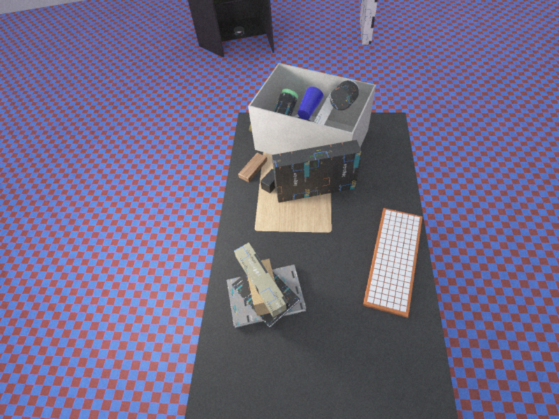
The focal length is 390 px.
Of the cup near column 309, row 103 and the box near column 261, row 280, nearest the camera position is the box.
Relative to the camera, the spot at pixel column 443, row 416 sits at a depth of 1.0 metres.
The spot at pixel column 11, row 378 has a depth from the camera of 1.7 metres.
Relative to the camera, the spot at pixel column 527, row 399 sits at a depth of 1.6 metres.
Out of the spot at pixel column 376, row 106 and the spot at pixel column 383, row 306, the one further from the camera is the spot at pixel column 376, row 106.
Measured from the camera, the spot at pixel column 289, row 307 is 1.1 metres away.
In the real scene, the cup near column 309, row 103 and the box near column 261, row 280 are separated by 0.7 metres, point to point.
